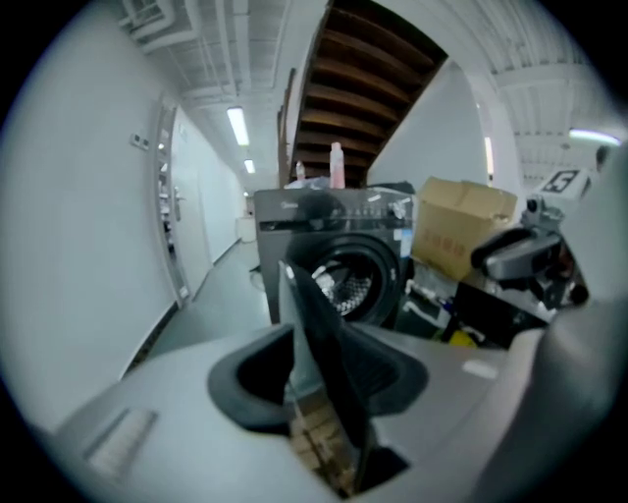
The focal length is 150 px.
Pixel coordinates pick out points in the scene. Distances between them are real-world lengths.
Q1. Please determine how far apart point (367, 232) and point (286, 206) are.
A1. about 27.4 cm

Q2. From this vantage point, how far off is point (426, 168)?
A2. about 130.4 cm

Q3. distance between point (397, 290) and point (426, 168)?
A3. about 159.1 cm

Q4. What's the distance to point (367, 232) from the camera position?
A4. about 47.5 cm

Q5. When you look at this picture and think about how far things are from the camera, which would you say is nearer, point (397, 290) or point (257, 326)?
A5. point (397, 290)

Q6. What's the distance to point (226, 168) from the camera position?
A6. about 289.9 cm

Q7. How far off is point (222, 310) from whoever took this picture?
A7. about 117.6 cm

